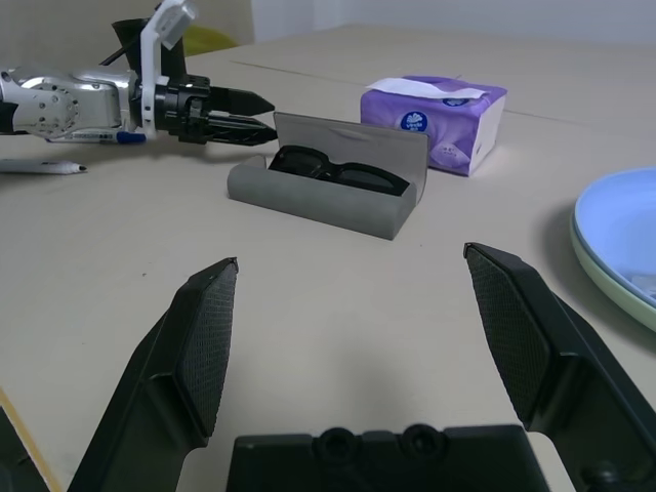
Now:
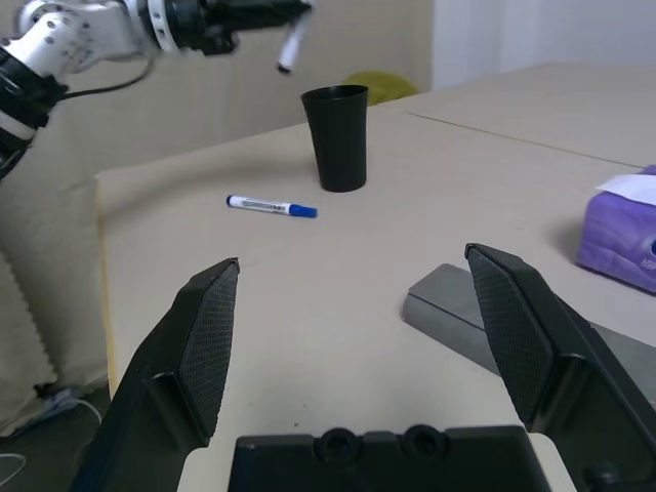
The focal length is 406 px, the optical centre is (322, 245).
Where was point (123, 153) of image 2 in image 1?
out of view
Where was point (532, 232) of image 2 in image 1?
hidden
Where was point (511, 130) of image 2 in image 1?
[319, 70]
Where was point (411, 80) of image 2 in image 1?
[232, 36]
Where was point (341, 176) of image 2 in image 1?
hidden
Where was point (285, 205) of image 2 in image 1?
hidden
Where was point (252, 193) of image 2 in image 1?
hidden
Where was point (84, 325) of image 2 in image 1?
out of view
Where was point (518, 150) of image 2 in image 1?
[323, 83]
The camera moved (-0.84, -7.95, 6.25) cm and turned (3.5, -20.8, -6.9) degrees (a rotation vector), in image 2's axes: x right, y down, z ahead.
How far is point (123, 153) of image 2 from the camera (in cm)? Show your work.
In image 1: out of view, so can't triangulate
Estimated depth ≈ 101.6 cm
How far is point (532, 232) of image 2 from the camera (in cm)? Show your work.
In image 1: hidden, so can't triangulate
Estimated depth ≈ 41.0 cm
